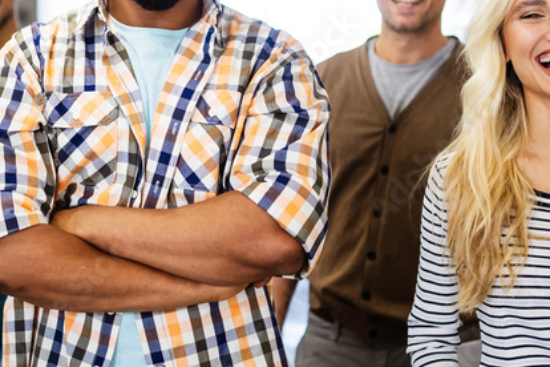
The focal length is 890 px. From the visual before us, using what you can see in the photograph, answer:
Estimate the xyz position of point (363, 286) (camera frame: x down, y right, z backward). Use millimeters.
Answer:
(262, 219, -2362)

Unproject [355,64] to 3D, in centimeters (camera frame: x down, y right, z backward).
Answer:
(-33, 21, -248)

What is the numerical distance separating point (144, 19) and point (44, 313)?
59cm

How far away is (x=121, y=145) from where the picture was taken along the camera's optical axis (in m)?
1.57

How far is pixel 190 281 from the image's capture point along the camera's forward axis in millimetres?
1529

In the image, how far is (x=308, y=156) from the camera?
1.59 meters

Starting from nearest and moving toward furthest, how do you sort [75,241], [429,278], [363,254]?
1. [75,241]
2. [429,278]
3. [363,254]

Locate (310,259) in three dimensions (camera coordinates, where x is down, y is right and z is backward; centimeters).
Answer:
(13, 6, -159)

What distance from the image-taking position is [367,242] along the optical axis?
7.81 ft

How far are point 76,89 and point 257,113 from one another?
33cm

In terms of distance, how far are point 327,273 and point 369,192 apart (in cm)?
25

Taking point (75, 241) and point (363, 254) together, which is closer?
point (75, 241)

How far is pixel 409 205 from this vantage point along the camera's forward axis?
235cm

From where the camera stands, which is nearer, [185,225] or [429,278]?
[185,225]

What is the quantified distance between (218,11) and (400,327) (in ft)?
3.43

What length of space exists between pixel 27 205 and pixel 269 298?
485mm

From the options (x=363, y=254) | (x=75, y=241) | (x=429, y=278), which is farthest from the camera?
(x=363, y=254)

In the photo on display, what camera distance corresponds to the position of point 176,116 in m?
1.60

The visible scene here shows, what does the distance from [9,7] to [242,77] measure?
1.38 metres

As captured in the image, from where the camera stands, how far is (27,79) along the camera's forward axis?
1569 millimetres

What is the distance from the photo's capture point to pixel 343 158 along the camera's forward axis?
2397 millimetres

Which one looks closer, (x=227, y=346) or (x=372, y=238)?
(x=227, y=346)

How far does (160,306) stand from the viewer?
1515mm
